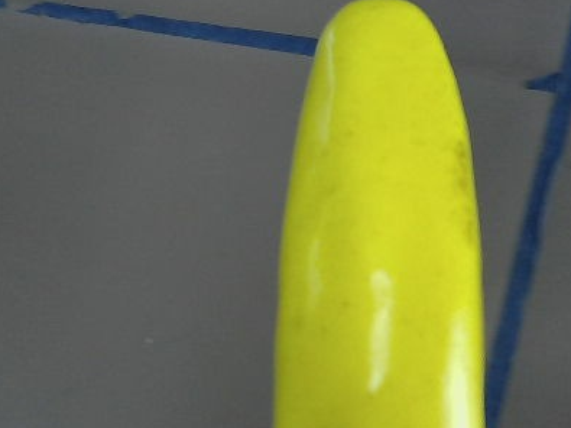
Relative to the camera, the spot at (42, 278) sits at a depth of 0.419m.
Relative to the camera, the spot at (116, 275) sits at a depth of 0.397m.
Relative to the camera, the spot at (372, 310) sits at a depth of 0.129m.
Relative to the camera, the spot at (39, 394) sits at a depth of 0.408m.
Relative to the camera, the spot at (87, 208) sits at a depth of 0.412m.
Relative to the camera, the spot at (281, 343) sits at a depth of 0.140m.
